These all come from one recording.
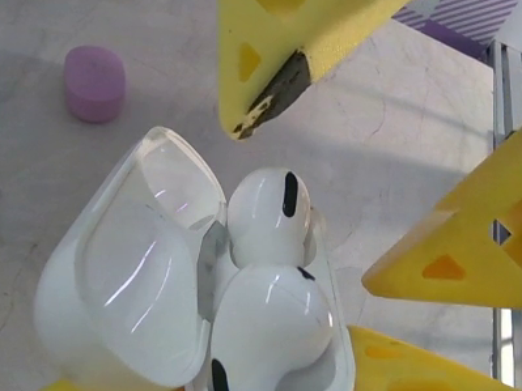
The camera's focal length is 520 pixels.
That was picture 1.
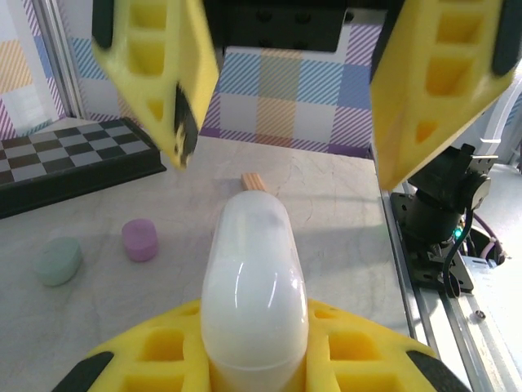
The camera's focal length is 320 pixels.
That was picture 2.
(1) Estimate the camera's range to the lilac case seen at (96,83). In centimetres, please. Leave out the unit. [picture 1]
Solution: 35
